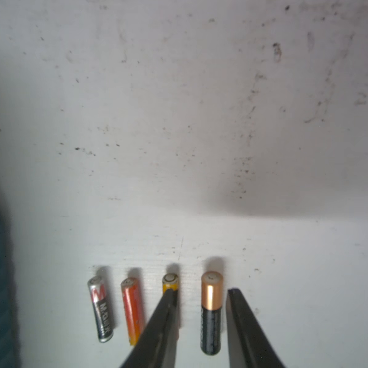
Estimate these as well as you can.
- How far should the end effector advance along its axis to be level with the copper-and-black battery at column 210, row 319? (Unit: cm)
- 1.8 centimetres.
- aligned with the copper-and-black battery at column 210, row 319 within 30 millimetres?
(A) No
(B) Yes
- A
